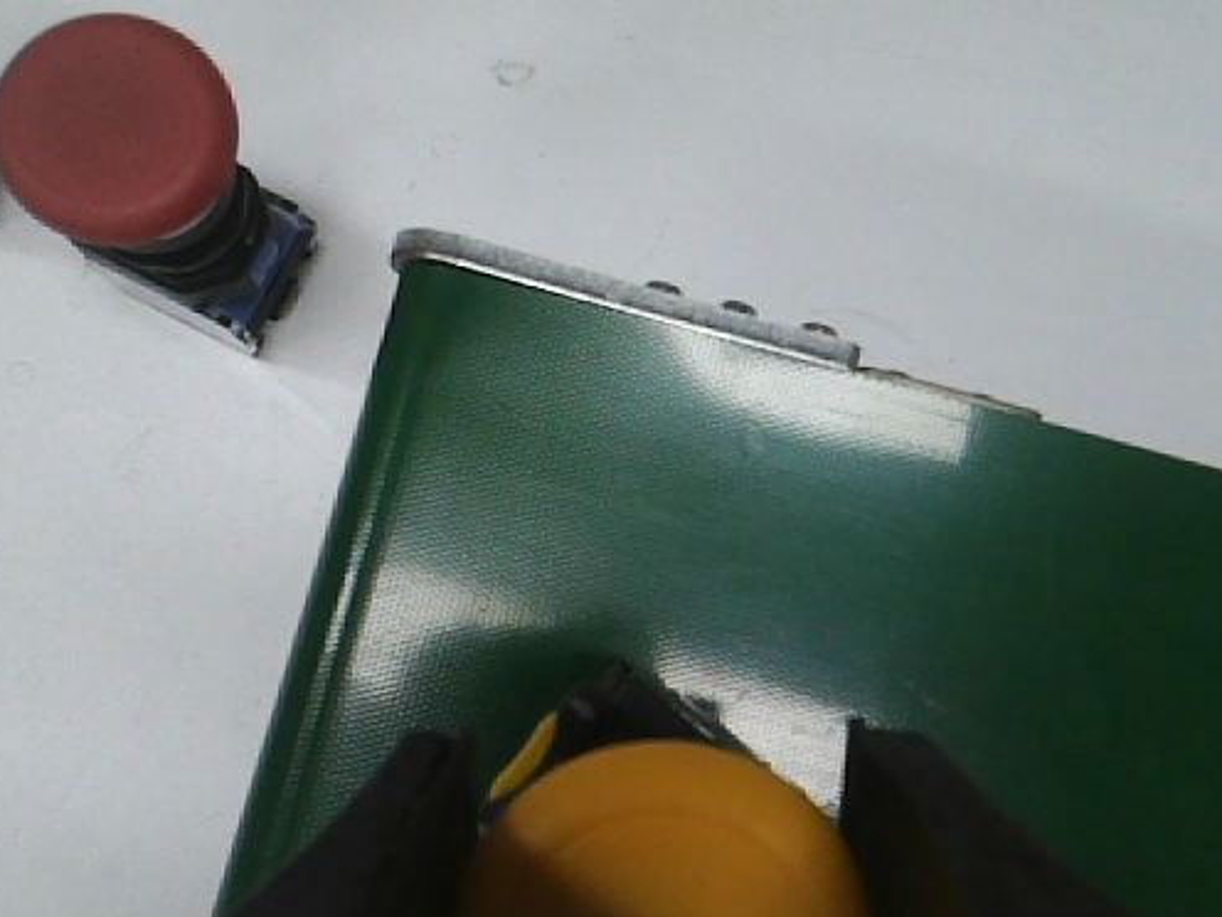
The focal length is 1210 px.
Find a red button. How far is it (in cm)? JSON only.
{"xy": [114, 117], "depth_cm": 19.6}
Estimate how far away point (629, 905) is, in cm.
10.6
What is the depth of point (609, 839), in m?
0.108
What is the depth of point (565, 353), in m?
0.202
